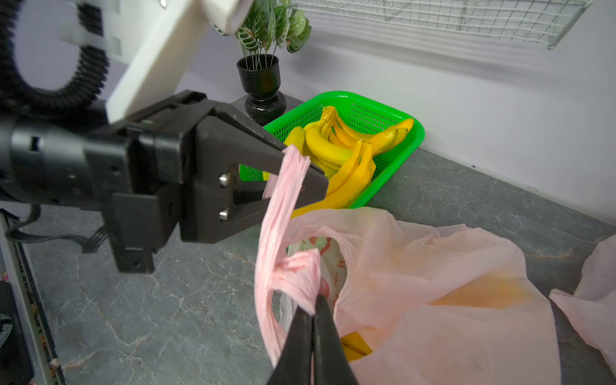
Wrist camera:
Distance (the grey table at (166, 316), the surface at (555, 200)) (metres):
0.74
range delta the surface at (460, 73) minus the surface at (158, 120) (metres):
0.33
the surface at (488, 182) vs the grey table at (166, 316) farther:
surface at (488, 182)
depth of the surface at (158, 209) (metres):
0.09
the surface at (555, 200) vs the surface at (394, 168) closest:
surface at (394, 168)
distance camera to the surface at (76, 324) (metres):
0.32
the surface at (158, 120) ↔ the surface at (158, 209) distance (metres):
0.04
